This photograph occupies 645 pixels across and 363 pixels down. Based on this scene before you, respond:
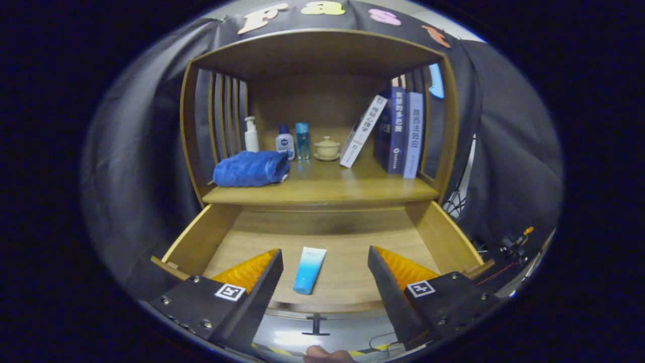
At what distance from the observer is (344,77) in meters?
0.464

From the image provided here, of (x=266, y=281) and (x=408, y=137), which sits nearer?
(x=266, y=281)

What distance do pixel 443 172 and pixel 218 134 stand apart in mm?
560

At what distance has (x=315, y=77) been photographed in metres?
0.461

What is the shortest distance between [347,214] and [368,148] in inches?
11.67

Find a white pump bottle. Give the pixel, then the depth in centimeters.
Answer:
(250, 135), 46.0 centimeters

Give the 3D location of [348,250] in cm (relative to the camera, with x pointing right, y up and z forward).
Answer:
(4.8, -15.2, 32.4)

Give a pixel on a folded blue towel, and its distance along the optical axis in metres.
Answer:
(250, 169), 0.325 metres

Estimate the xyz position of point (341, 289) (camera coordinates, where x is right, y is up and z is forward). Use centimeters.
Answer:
(2.7, -20.0, 23.5)

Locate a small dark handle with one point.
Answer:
[316,324]

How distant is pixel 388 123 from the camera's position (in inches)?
15.15

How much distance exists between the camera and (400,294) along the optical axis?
0.068m

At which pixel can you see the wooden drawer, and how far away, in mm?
[201, 237], 255 mm

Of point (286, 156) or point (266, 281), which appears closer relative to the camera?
point (266, 281)

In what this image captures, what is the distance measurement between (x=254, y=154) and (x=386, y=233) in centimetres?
40.7

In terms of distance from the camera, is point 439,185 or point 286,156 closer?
point 439,185

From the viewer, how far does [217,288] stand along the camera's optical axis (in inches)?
2.37

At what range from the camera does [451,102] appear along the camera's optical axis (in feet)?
0.700

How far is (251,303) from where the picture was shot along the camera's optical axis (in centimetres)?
6.1

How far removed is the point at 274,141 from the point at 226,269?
506mm

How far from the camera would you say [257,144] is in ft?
1.616

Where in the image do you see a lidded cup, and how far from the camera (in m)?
(327, 149), 0.495 m

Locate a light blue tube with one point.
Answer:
(310, 269)
